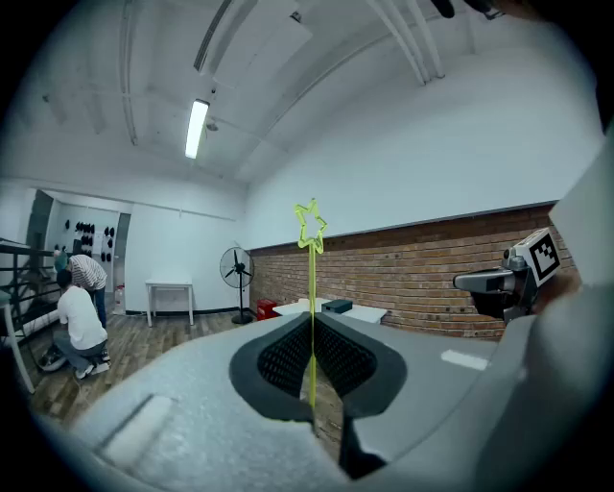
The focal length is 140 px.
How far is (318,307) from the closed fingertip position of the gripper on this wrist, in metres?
1.295

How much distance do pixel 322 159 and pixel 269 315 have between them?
2280 millimetres

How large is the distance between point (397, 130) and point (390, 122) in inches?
5.19

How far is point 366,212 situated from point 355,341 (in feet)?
4.047

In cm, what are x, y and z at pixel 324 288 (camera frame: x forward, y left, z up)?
(157.1, -17.5, -50.2)

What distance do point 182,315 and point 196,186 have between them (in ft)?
8.937

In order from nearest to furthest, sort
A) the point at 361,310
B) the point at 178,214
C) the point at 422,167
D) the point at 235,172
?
the point at 422,167
the point at 361,310
the point at 178,214
the point at 235,172

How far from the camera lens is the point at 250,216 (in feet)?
10.036

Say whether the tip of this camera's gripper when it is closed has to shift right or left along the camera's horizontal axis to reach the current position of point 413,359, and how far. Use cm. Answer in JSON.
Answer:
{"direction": "right", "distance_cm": 3.4}

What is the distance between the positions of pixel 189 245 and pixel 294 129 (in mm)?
2917

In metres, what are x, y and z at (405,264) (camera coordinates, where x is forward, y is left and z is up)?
(1.016, -0.759, -0.165)

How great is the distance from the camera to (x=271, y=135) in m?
2.010

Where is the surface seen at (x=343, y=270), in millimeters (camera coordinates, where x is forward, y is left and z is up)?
(1428, -352, -270)

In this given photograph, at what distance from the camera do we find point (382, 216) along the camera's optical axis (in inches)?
41.78

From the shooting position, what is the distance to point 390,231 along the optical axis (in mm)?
1125

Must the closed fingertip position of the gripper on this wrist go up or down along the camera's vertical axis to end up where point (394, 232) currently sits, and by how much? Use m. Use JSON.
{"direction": "up", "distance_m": 0.152}

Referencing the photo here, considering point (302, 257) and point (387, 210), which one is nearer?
point (387, 210)

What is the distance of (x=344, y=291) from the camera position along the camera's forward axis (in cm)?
138.7

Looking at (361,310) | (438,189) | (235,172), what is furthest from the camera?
(235,172)

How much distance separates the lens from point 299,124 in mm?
1805

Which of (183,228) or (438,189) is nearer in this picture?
(438,189)

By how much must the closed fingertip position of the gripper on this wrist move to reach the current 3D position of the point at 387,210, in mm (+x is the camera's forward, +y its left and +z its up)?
(926, -599, 310)

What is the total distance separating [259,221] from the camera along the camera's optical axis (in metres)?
2.680

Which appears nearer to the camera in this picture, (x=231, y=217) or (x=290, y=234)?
(x=290, y=234)

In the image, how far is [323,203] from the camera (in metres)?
1.526

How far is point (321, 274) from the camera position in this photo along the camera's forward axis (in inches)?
63.99

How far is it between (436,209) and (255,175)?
11.072 feet
